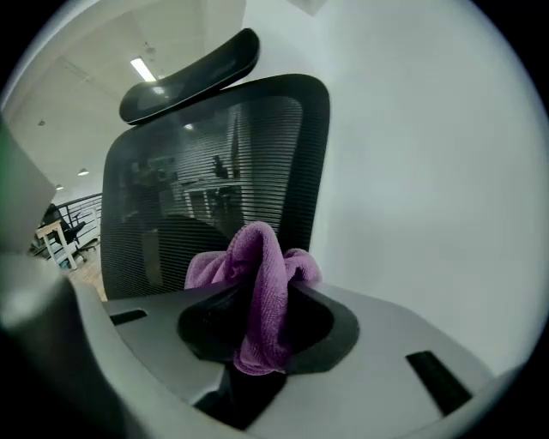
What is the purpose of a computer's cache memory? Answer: Cache memory stores frequently used data so that the processor can access it quickly.
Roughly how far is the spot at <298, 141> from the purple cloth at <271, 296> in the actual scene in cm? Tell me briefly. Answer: roughly 17.7 cm
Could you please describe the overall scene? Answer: The photo shows an indoor space seen through a wide-angle lens with dark, rounded corners. A piece of soft fabric hangs in front of a tall seat back, beside a plain wall. Ceiling lights and some furniture are visible in the background on the left.
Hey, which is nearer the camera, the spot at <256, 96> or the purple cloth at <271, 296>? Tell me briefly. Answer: The nearer one is the purple cloth at <271, 296>.
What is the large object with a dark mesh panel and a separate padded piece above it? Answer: An office chair
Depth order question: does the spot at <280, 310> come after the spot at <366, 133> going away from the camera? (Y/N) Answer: N
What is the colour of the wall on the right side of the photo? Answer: The wall on the right side is white.
